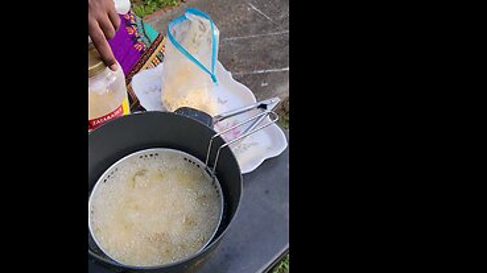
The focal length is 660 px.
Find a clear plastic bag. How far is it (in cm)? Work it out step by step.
Position in the image: (190, 62)
Edge pixels: (188, 106), (193, 8)
Size in the image = sqrt((193 - 188)**2 + (106 - 8)**2) = 98 px
Physical size ~ 20.1 cm
Distance from the camera = focal length * physical size / size in the image = 660 * 20.1 / 98 = 135.4 cm
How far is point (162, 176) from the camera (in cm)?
114.8
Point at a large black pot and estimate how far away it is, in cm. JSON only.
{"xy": [172, 139], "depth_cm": 115.0}
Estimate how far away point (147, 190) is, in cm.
112.8
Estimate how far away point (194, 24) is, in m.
1.33
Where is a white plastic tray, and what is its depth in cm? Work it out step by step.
Position in the image: (226, 103)
Edge pixels: (141, 71), (284, 149)
Size in the image = sqrt((284 - 141)**2 + (149 - 71)**2) = 163 px
Physical size ~ 35.9 cm
Distance from the camera = focal length * physical size / size in the image = 660 * 35.9 / 163 = 145.4 cm
